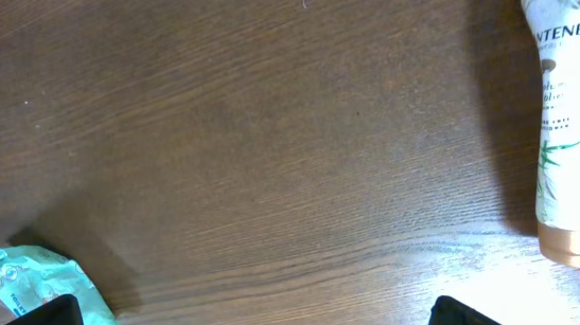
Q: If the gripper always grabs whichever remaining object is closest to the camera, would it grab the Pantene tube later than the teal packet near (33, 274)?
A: no
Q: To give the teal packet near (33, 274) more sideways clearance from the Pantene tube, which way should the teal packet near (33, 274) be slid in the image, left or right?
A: left
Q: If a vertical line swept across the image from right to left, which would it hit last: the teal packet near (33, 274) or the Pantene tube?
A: the teal packet
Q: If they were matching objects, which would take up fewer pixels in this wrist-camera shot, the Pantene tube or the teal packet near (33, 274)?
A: the teal packet
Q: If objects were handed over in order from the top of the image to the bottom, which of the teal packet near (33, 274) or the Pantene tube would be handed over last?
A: the teal packet
